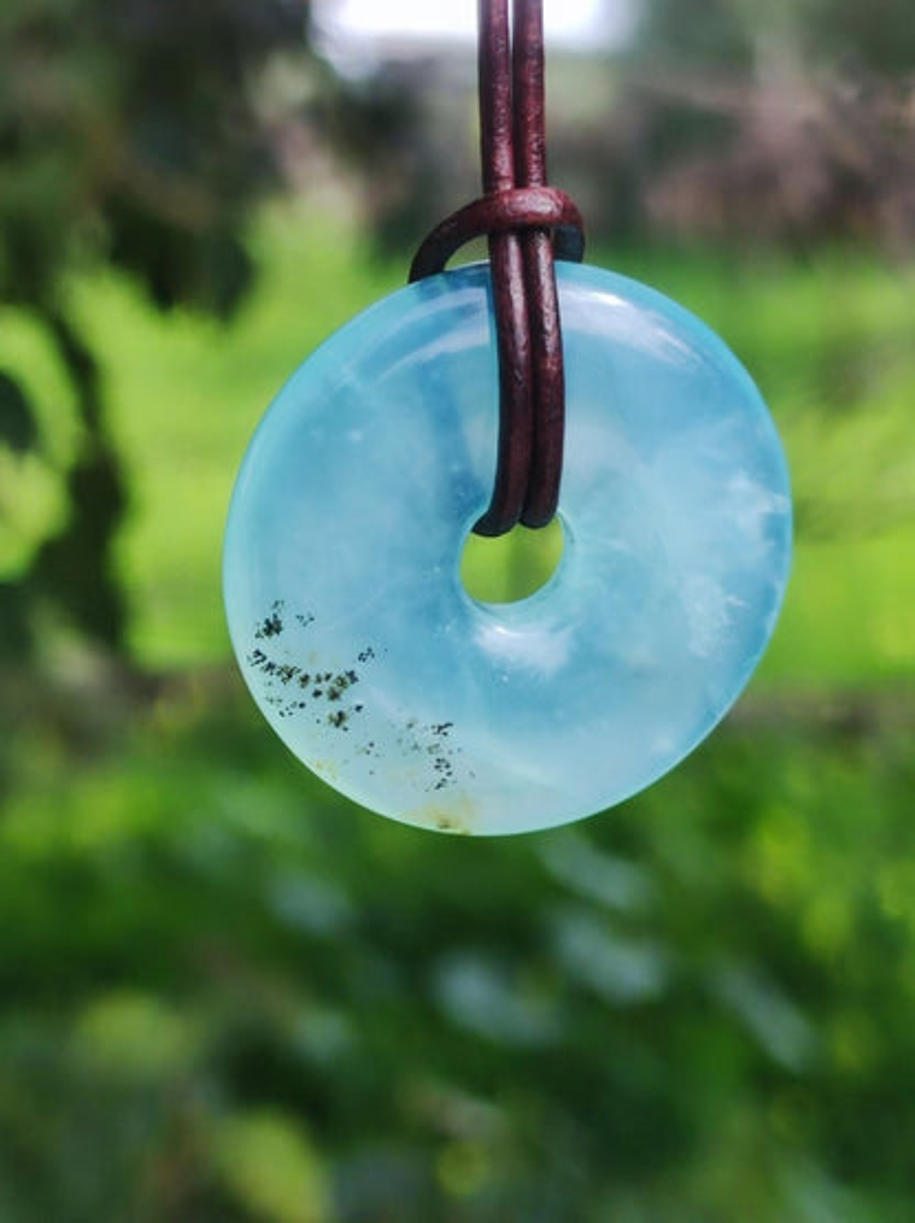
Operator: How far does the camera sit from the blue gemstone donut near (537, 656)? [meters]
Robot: Somewhere near 0.173 meters.
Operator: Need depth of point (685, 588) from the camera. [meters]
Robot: The depth is 0.174 meters.
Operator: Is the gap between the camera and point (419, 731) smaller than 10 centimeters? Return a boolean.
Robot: False
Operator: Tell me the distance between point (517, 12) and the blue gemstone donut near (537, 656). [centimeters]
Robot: Close to 4.3 centimeters.
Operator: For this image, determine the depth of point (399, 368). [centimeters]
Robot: Around 16.9 centimeters.
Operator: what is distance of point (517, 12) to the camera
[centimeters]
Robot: It's 17.0 centimeters away.
